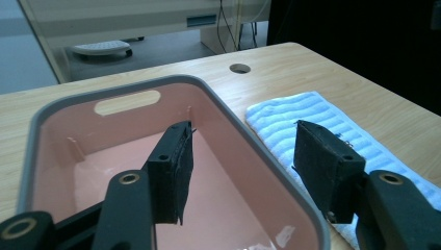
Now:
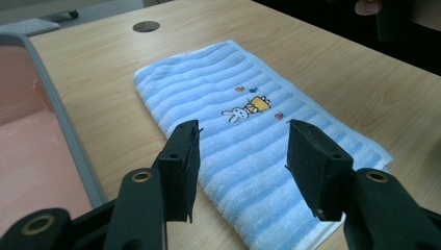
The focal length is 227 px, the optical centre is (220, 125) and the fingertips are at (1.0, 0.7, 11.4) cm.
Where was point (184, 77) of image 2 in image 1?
[284, 117]
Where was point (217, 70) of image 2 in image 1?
[307, 114]
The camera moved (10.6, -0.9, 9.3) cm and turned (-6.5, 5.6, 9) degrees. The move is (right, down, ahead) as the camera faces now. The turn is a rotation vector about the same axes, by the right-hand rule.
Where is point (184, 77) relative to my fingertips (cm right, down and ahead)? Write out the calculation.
In image 1: (284, 117)
Lens distortion: small
With the camera's turn undone = (284, 117) rotated by (6.5, -5.6, -9) degrees = (257, 83)
Shift in x = 257 - 184 = 73 px
Pixels from centre = 257 - 220 = 37 px
Depth = (focal length × move right - pixels from centre × move ahead) / shift = (227 × 10.6 - 37 × 9.3) / 73 = (2406.2 - 344.1) / 73 = 2062.1 / 73 = 28.2 cm
Right of the camera = (x - centre x) × depth / focal length = (184 - 220) × 28.2 / 227 = -4.5 cm
Down from the camera = (y - centre y) × depth / focal length = (77 - 125) × 28.2 / 227 = -6.0 cm
Offset = (right, down, depth) - fingertips = (-4.5, -6.0, 28.2) - (1.0, 0.7, 11.4) = (-5.5, -6.7, 16.8) cm
Between the fingers? no
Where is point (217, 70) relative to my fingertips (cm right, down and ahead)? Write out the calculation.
In image 1: (307, 114)
Lens distortion: small
With the camera's turn undone = (307, 114) rotated by (6.5, -5.6, -9) degrees = (279, 77)
Shift in x = 279 - 217 = 62 px
Pixels from centre = 279 - 220 = 59 px
Depth = (focal length × move right - pixels from centre × move ahead) / shift = (227 × 10.6 - 59 × 9.3) / 62 = (2406.2 - 548.7) / 62 = 1857.5 / 62 = 30.0 cm
Right of the camera = (x - centre x) × depth / focal length = (217 - 220) × 30.0 / 227 = -0.4 cm
Down from the camera = (y - centre y) × depth / focal length = (70 - 125) × 30.0 / 227 = -7.3 cm
Offset = (right, down, depth) - fingertips = (-0.4, -7.3, 30.0) - (1.0, 0.7, 11.4) = (-1.4, -8.0, 18.6) cm
Between the fingers? no
